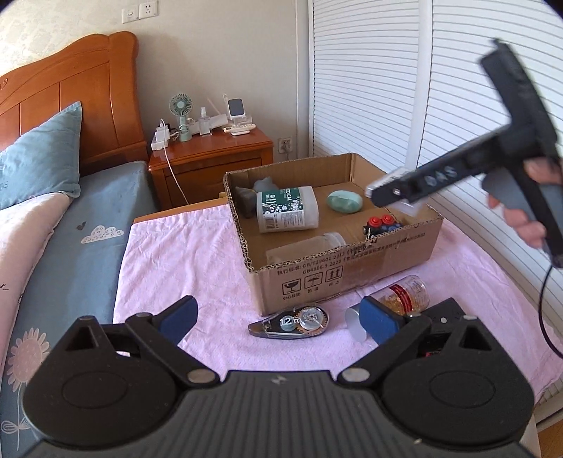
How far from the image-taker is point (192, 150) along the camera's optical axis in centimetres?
91.1

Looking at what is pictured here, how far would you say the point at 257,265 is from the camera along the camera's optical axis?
33.2 cm

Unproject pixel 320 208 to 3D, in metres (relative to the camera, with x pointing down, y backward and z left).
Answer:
(-0.048, -0.435, -0.071)

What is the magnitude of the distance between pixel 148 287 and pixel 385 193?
31.3 cm

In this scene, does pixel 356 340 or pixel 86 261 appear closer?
pixel 356 340

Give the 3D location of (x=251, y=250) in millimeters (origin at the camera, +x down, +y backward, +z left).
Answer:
(19, -355, 37)

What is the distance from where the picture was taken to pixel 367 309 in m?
0.121

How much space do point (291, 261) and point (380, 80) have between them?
2.661 feet

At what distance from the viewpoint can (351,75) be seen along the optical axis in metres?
0.869

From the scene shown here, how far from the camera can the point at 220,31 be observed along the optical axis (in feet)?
3.063

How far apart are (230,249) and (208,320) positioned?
12.3 centimetres

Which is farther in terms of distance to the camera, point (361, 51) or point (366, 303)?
point (361, 51)

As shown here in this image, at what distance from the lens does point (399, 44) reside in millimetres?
571

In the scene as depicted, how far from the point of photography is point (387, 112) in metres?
0.762

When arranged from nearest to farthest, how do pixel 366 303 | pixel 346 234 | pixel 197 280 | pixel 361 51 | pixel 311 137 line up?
pixel 366 303 < pixel 197 280 < pixel 346 234 < pixel 361 51 < pixel 311 137

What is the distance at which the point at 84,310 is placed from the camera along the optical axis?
383mm

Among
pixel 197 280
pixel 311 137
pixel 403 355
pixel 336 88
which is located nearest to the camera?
pixel 403 355

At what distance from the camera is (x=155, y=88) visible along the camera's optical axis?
3.211ft

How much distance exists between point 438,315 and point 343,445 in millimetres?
287

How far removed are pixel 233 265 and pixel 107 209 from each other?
559 millimetres

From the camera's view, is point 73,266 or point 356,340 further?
point 73,266

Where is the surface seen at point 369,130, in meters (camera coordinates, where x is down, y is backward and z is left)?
(-0.399, -0.892, -0.344)

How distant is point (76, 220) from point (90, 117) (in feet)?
1.657
